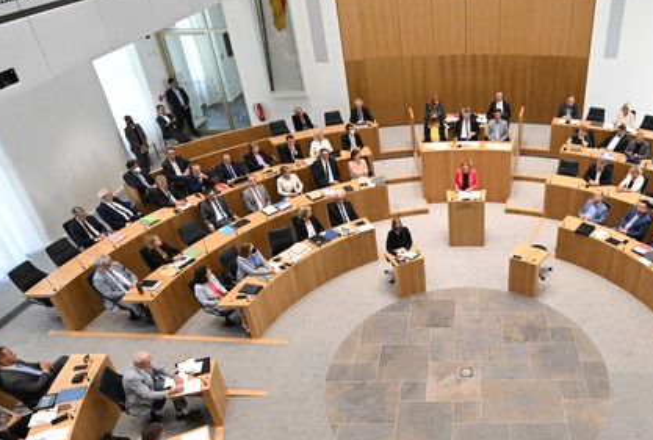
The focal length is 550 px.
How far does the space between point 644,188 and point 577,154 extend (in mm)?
1732

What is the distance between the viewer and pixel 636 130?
1146 centimetres

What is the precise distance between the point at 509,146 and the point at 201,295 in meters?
6.77

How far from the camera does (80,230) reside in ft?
35.3

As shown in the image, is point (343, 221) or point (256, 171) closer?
point (343, 221)

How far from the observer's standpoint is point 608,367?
700cm

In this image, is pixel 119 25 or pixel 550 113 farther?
pixel 550 113

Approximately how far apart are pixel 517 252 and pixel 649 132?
561 cm

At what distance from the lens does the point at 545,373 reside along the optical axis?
23.4 feet

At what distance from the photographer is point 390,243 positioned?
947cm

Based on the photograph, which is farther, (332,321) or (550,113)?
(550,113)

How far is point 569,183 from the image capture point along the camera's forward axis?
33.5ft

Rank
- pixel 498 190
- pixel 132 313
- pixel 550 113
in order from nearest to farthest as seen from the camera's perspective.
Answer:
1. pixel 132 313
2. pixel 498 190
3. pixel 550 113

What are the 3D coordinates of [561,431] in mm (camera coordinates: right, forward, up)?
(2958, 6209, -2673)

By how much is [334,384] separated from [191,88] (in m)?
12.8

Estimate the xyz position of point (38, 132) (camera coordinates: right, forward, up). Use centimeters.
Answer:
(-529, 1249, 161)

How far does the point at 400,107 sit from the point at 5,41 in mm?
9160

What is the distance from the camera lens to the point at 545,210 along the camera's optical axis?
1073 centimetres

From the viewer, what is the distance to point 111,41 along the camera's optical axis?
1141 cm

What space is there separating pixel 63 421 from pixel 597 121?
1196cm

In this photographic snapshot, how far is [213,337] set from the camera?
906 centimetres

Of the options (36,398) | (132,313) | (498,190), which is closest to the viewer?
(36,398)

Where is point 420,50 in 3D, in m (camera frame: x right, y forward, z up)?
(2.69, 14.90, 4.51)
